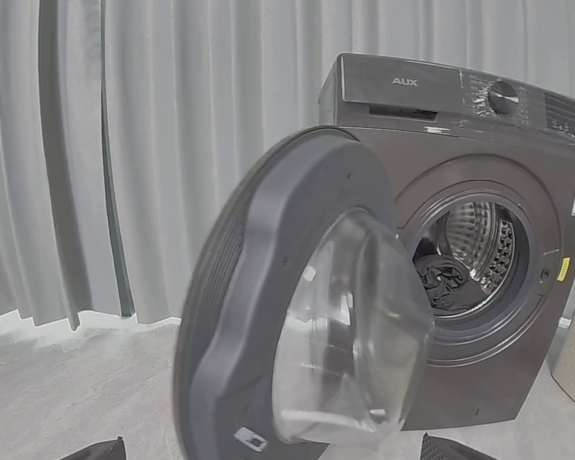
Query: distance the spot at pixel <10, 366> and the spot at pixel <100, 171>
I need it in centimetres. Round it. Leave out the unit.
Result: 81
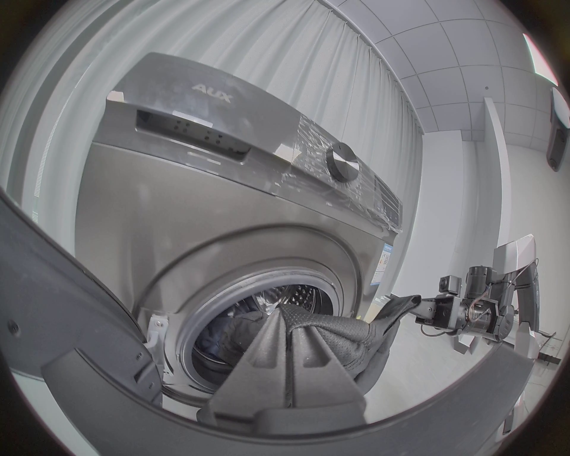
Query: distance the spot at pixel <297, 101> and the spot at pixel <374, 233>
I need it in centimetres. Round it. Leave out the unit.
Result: 85
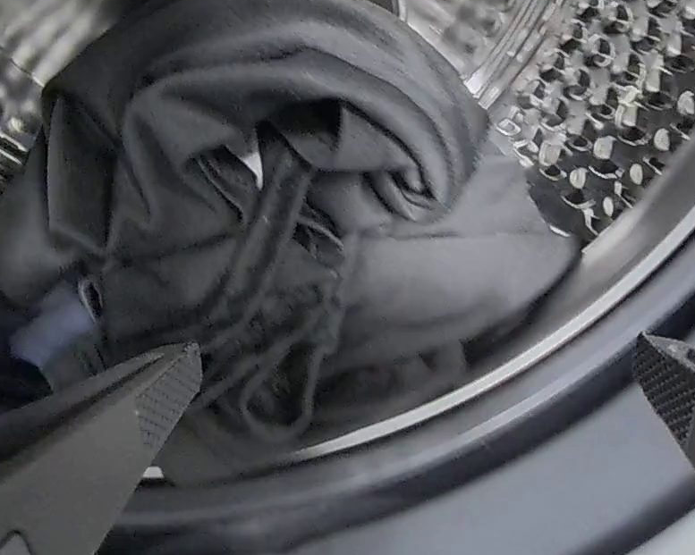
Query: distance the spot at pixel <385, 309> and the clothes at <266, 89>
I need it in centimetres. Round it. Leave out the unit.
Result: 9
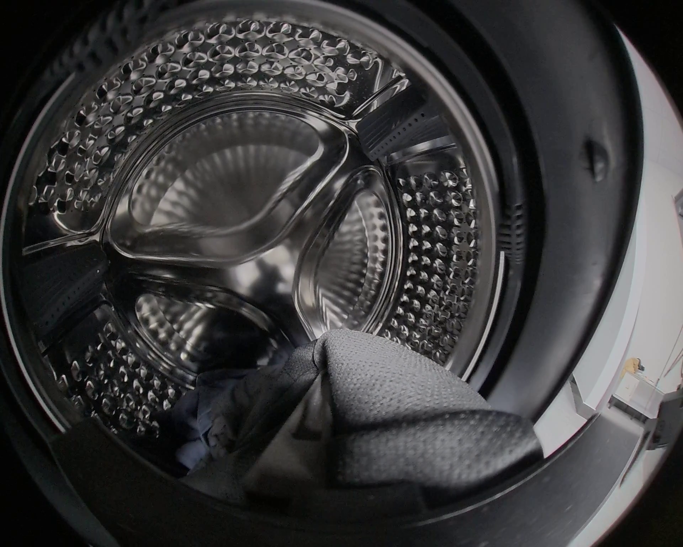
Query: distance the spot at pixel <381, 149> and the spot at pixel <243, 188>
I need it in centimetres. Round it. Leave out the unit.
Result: 19
